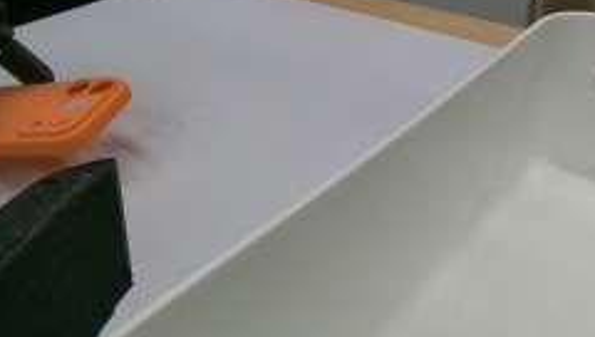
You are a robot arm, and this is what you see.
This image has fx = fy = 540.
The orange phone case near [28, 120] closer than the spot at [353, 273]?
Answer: No
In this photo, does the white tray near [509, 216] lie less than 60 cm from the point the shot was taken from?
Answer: Yes
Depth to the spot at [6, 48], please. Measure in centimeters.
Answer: I'd say 38.8 cm.
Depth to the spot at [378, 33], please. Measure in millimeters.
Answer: That's 506 mm.
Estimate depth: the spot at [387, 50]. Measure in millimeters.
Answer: Roughly 472 mm.
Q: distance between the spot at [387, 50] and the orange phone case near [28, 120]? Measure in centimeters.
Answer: It comes to 28.8 cm.
